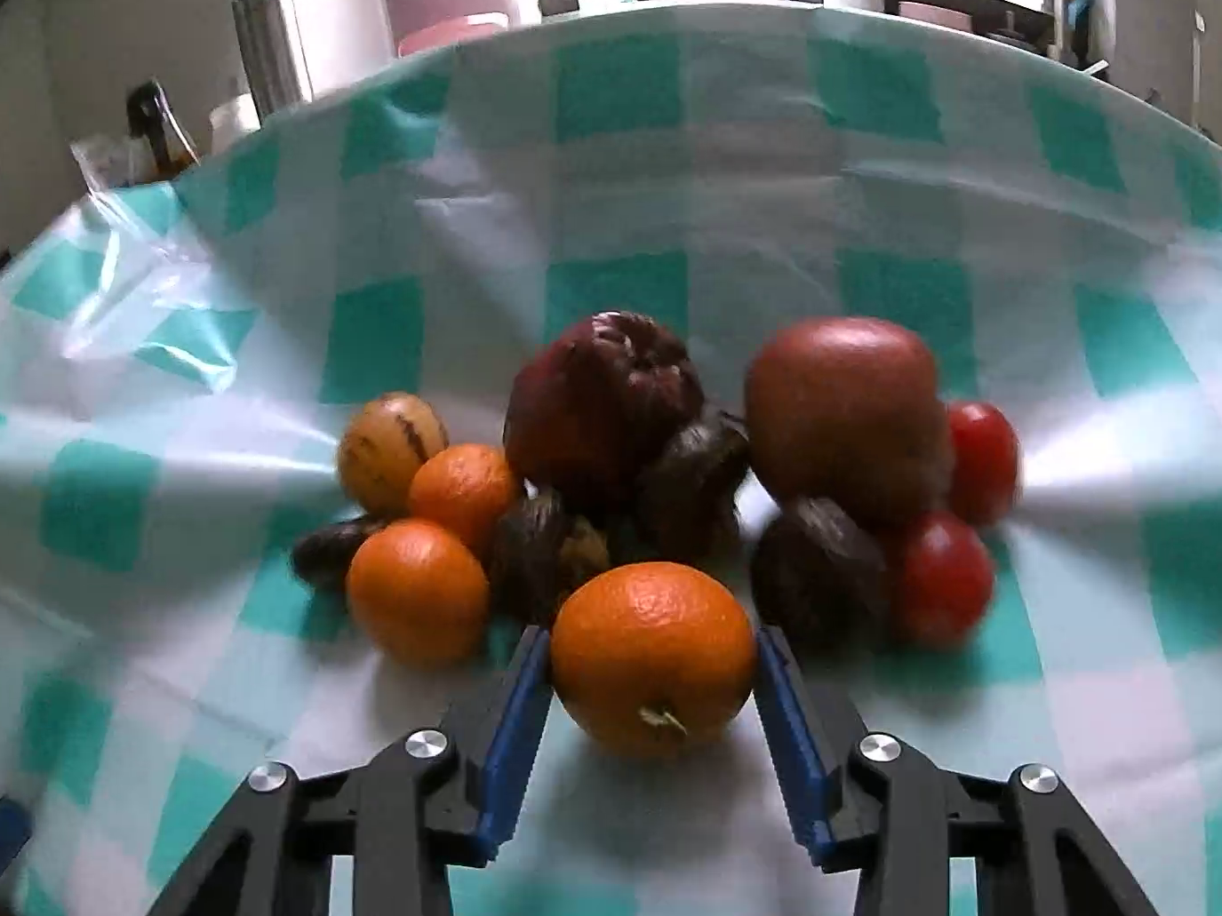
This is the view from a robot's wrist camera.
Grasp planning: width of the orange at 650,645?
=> 4.2 centimeters
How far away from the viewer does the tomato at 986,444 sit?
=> 15.3 centimeters
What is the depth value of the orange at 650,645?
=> 10.4 centimeters
